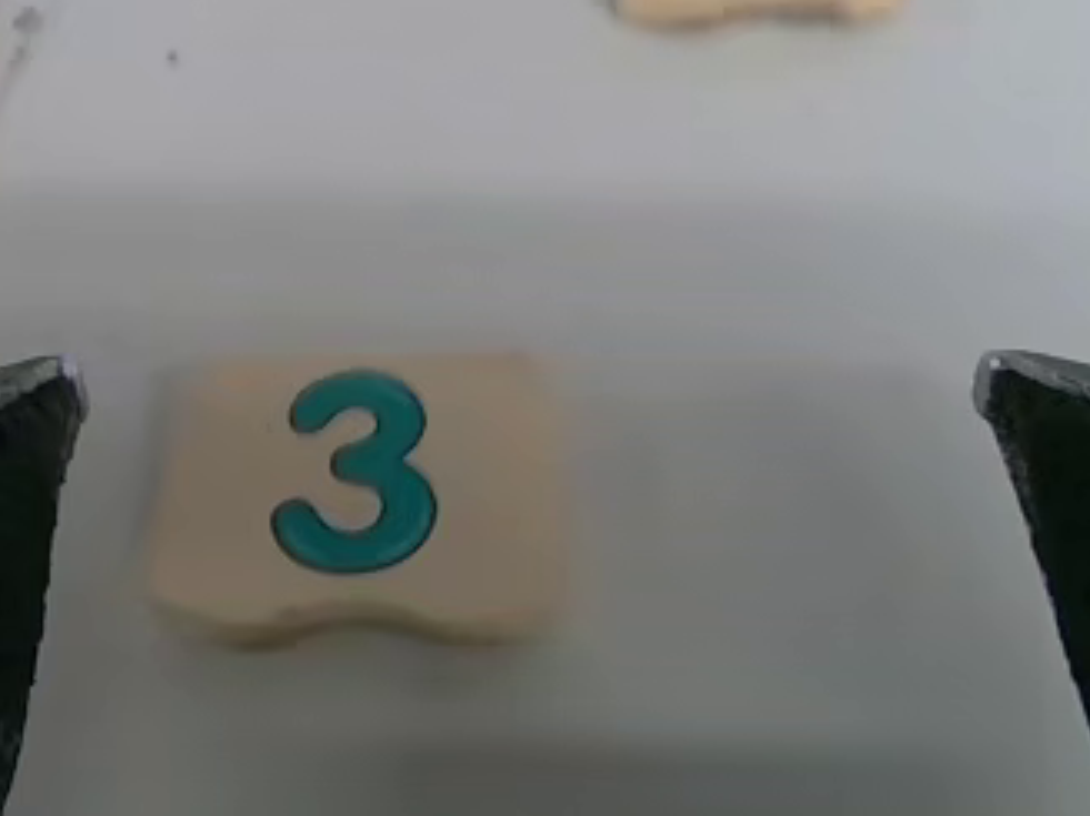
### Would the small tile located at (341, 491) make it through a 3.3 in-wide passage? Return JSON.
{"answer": true}

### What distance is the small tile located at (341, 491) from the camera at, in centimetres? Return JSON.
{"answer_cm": 12.0}

